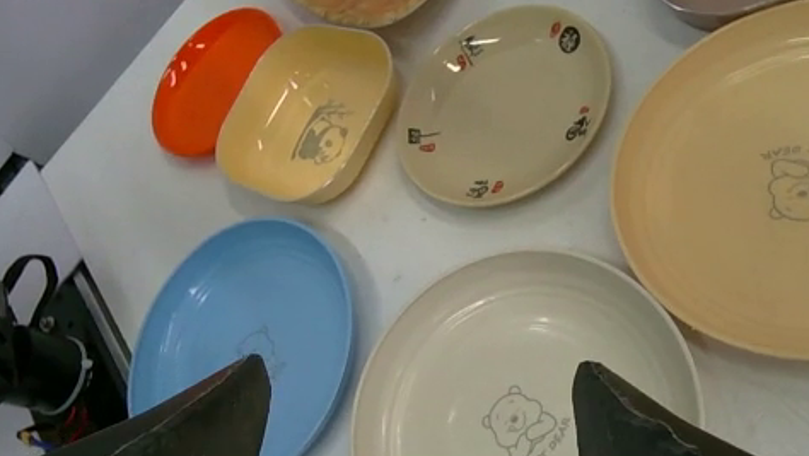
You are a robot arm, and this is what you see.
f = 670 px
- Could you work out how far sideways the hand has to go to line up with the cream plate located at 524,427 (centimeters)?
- right by 4.9 cm
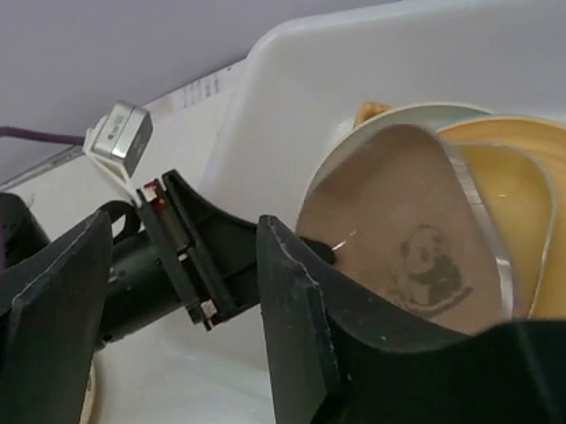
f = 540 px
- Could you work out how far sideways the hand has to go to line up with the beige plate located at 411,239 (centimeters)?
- right by 12.7 cm
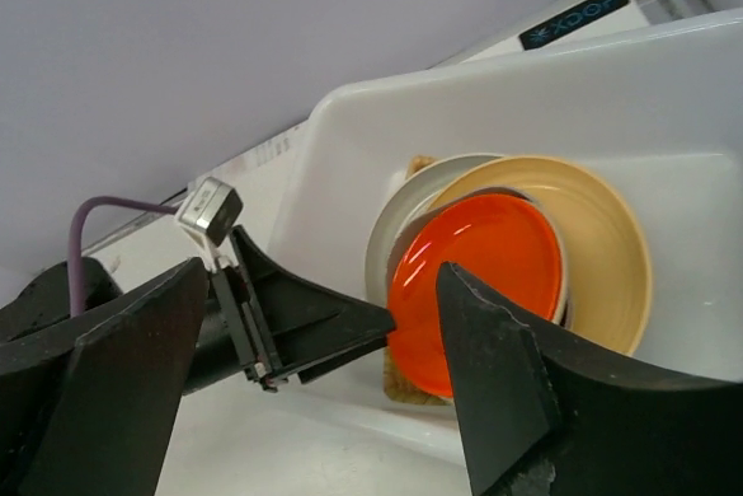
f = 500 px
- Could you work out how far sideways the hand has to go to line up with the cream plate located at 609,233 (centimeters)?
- right by 18.9 cm
